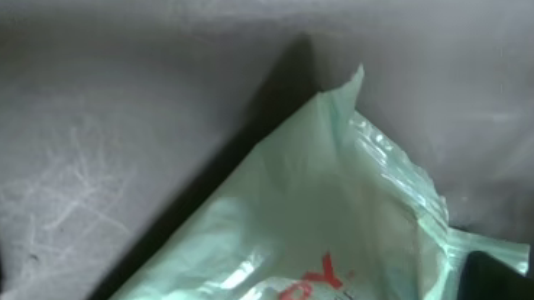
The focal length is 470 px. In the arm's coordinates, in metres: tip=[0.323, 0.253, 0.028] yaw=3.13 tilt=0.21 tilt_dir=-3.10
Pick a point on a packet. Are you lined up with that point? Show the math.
Packet: at (300, 278)
Spot straight below the gripper: (212, 277)
Error right in the picture ≈ 0.014 m
Error up in the picture ≈ 0.007 m
Picture right, in the arm's axes = (cos(yaw), sin(yaw)) = (cos(3.13), sin(3.13)) = (-1.000, 0.012)
Picture up, in the arm's axes = (-sin(yaw), cos(yaw)) = (-0.012, -1.000)
Move = error right × picture right + error up × picture up = 0.014 × (-1.000, 0.012) + 0.007 × (-0.012, -1.000) = (-0.014, -0.007) m
Target = tip + move = (0.323, 0.253) + (-0.014, -0.007) = (0.309, 0.246) m
Length of the move = √((-0.014)² + (-0.007)²) = 0.016 m
Lined up (within 0.02 m)? 0.016 < 0.02, so yes
